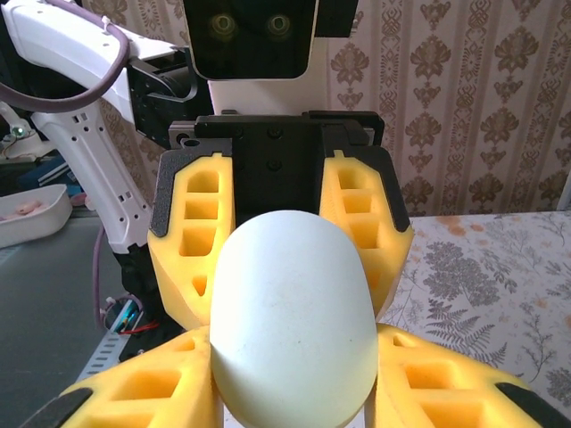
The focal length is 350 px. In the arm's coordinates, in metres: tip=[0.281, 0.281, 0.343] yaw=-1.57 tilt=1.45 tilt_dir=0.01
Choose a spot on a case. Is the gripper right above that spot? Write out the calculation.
Case: pixel (293, 321)
Going straight down, the gripper lands at: (292, 346)
Gap right in the image ≈ 0.001 m
Gap up in the image ≈ -0.006 m, after correcting for the viewing angle (in raw pixels, the point is above the landing spot)
Image right, in the arm's axes = (cos(yaw), sin(yaw)) = (cos(-1.57), sin(-1.57)) = (0.001, -1.000)
Image up, in the arm's axes = (-sin(yaw), cos(yaw)) = (1.000, 0.001)
Move = gap right × image right + gap up × image up = 0.001 × (0.001, -1.000) + (-0.006) × (1.000, 0.001) = (-0.006, -0.001) m
Target = tip + move = (0.281, 0.281) + (-0.006, -0.001) = (0.275, 0.280) m
Distance to move = √((-0.006)² + (-0.001)²) = 0.006 m
Lined up (within 0.02 m)? 0.006 < 0.02, so yes
